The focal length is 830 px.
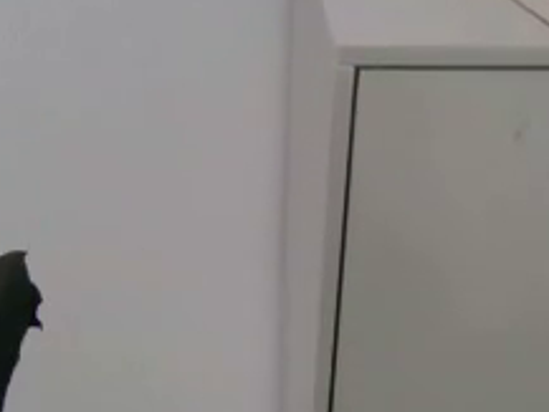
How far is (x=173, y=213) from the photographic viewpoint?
666 mm

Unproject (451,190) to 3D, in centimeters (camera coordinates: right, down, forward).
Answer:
(8.1, -0.7, 38.5)

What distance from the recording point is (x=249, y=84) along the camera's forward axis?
0.620 metres

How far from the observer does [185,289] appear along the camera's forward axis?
702mm

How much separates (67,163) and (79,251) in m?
0.079

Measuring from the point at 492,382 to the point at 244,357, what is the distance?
327mm

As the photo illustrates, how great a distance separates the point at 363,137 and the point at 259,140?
0.281 meters

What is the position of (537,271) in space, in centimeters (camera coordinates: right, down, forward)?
(13.3, 3.4, 41.7)

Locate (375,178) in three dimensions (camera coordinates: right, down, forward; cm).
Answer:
(4.5, -1.2, 37.7)

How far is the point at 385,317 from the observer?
1.373ft

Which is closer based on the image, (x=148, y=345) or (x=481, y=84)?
(x=481, y=84)

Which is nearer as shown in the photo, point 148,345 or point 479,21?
point 479,21

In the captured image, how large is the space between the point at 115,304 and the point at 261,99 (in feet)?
0.724

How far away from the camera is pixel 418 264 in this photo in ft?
1.326

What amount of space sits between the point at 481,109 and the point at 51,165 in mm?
378

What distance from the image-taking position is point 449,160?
37.7cm

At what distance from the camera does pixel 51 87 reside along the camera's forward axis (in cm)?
61.2

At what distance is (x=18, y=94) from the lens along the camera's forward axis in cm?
61.2

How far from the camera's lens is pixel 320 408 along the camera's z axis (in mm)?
451

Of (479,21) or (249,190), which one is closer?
(479,21)

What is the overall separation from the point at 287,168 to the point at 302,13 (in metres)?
0.181
